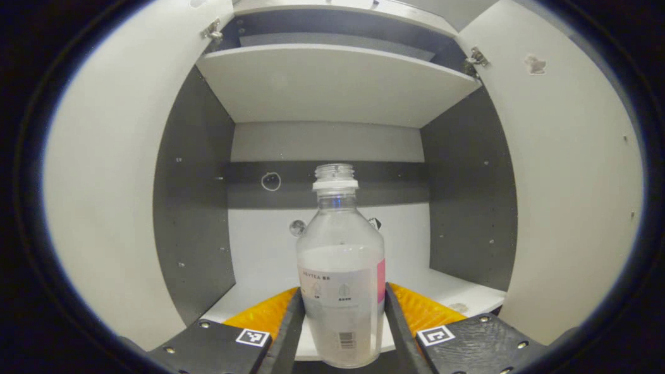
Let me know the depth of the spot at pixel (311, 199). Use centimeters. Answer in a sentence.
The camera is separated from the spot at pixel (311, 199) by 46.1cm.
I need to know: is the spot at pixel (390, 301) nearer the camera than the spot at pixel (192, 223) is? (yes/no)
Yes
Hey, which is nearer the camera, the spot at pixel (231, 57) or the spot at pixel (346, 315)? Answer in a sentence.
Out of the spot at pixel (231, 57) and the spot at pixel (346, 315), closest to the camera is the spot at pixel (346, 315).
